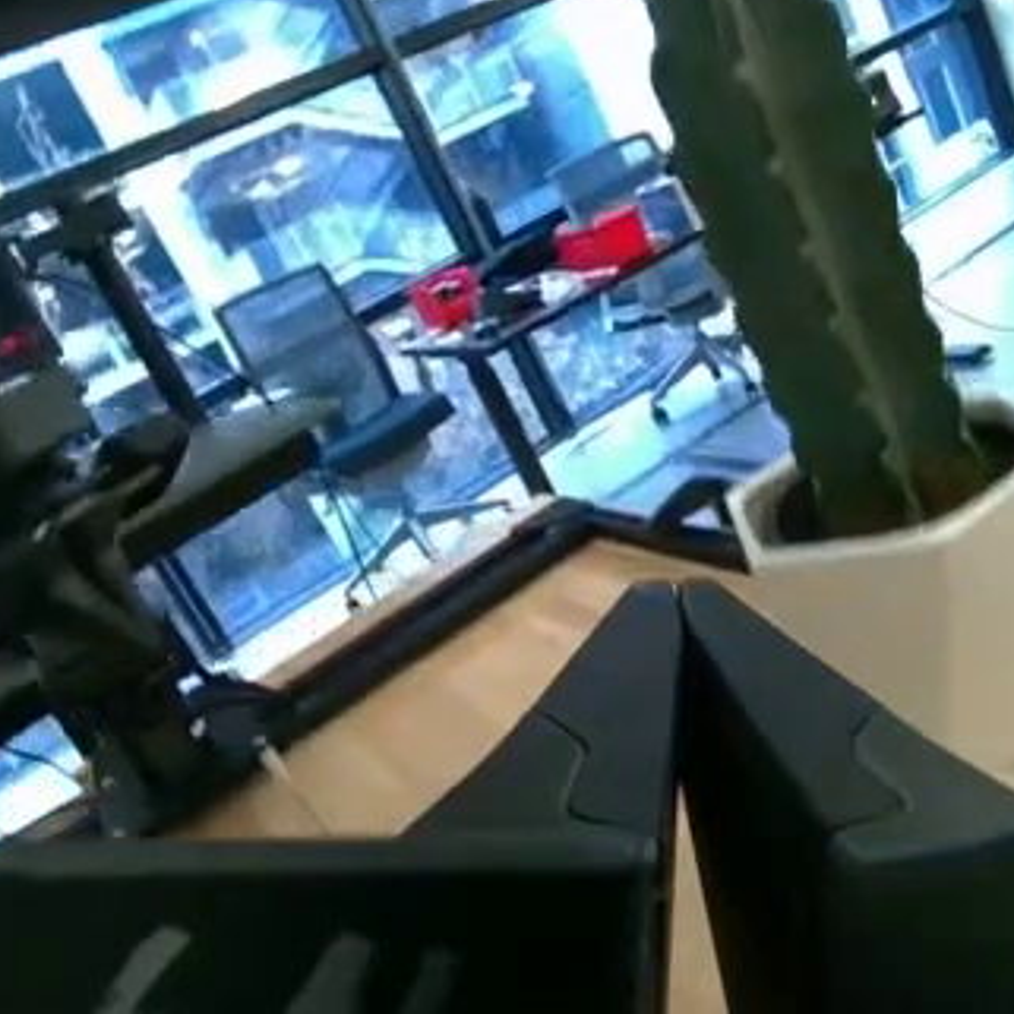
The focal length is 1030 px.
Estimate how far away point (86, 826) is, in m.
0.755
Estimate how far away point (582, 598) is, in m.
0.792
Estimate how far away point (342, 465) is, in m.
3.430
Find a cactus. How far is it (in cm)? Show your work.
Position in the image: (807, 257)
Edge pixels: (707, 243), (890, 183)
Size in the image = sqrt((890 - 707)^2 + (243 - 183)^2) = 193 px
Actual size: about 6.8 cm
Depth = focal length * actual size / size in the image = 1030 * 6.8 / 193 = 36.3 cm
